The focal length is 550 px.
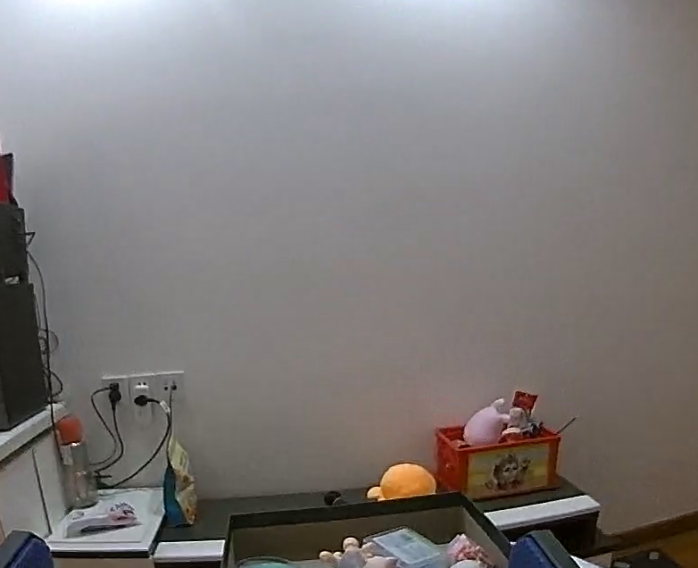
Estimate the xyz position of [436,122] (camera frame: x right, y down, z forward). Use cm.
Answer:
(27.2, -49.7, 163.0)

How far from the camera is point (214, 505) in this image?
145.0cm

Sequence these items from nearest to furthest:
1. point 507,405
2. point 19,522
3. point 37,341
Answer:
point 19,522, point 37,341, point 507,405

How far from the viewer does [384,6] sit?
161.9 centimetres

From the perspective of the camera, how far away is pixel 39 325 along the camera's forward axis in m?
1.422

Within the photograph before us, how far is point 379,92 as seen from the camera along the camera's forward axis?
1607mm

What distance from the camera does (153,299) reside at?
1.496m

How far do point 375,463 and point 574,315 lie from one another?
79.8 cm

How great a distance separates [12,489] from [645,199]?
2107mm

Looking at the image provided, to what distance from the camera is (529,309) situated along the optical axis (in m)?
1.663

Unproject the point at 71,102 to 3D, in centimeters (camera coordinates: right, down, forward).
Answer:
(-81.6, -58.9, 147.3)

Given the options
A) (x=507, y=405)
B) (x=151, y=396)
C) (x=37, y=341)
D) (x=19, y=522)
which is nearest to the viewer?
(x=19, y=522)

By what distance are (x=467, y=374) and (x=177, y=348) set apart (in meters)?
0.861

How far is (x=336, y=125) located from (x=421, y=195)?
0.321 meters

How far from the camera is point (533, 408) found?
1649mm

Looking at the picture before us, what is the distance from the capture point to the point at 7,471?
1011 mm

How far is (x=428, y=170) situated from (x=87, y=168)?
1007 mm

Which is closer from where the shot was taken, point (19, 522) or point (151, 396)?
point (19, 522)

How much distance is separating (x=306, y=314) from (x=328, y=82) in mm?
700

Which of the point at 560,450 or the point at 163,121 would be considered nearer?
the point at 163,121

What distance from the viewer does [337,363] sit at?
1569mm

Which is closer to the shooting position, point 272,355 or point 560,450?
point 272,355

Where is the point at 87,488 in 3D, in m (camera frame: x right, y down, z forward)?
(-0.732, 0.561, 1.346)
